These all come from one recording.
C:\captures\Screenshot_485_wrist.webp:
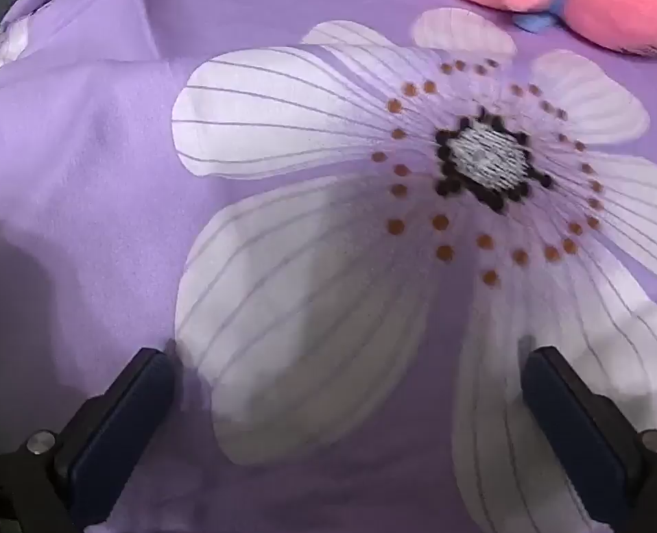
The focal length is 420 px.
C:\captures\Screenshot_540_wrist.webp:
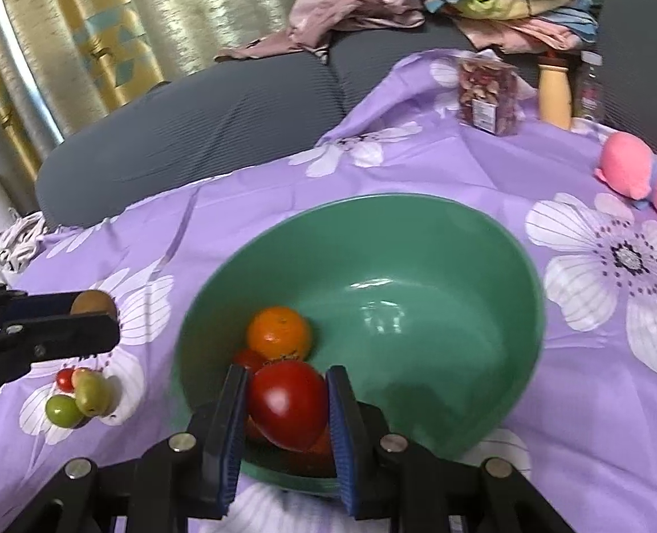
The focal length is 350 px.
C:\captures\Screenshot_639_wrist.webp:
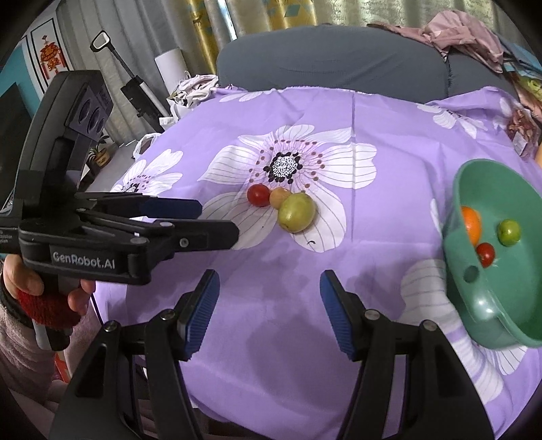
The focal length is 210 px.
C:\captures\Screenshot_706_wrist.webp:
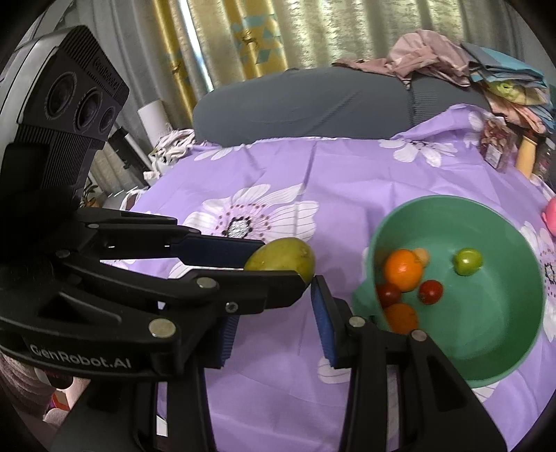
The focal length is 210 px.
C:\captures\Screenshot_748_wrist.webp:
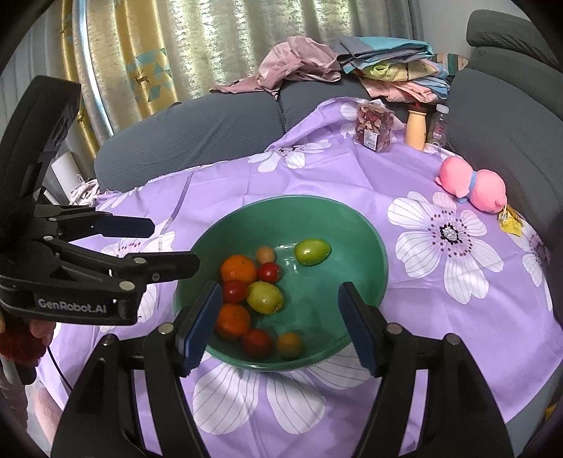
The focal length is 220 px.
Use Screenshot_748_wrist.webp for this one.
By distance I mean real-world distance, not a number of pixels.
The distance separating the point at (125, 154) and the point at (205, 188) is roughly 17.1 inches.
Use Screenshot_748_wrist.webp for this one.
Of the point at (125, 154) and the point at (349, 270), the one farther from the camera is the point at (125, 154).
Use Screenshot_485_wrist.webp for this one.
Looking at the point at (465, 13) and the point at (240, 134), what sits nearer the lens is the point at (240, 134).
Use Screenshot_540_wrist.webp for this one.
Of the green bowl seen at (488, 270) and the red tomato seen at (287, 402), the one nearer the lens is the red tomato.
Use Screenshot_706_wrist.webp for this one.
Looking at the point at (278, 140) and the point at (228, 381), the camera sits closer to the point at (228, 381).
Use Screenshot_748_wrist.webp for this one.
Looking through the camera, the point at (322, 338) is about 7.8 inches away.
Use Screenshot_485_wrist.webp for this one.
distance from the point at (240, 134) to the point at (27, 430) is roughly 5.0 inches
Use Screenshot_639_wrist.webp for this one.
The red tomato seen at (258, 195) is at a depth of 9.4 inches.
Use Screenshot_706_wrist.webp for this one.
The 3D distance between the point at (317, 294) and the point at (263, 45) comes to 43.4 inches.
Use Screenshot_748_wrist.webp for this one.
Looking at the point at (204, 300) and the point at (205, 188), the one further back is the point at (205, 188).
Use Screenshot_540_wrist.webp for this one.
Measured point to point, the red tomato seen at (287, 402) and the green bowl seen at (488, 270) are 6.3 inches apart.
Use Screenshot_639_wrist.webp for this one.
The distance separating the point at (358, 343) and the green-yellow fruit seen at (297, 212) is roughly 5.6 inches.
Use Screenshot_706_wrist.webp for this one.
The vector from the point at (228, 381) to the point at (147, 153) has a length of 65.0 inches.
